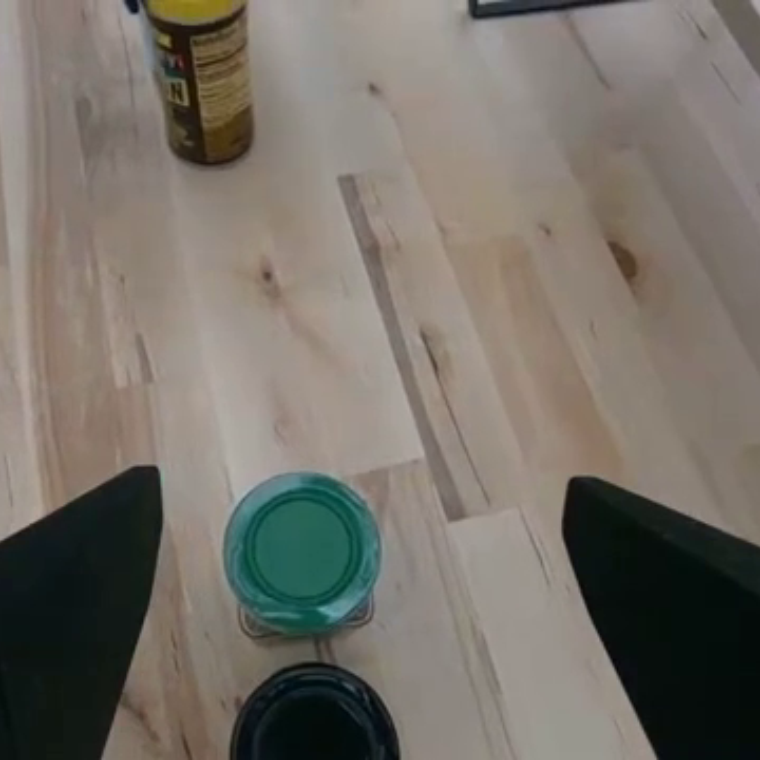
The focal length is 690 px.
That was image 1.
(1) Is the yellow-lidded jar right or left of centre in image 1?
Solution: left
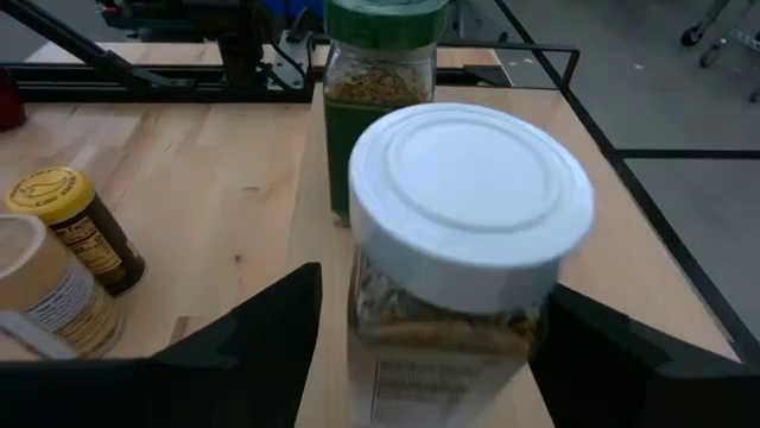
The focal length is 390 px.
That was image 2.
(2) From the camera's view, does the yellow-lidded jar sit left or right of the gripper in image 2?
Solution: left
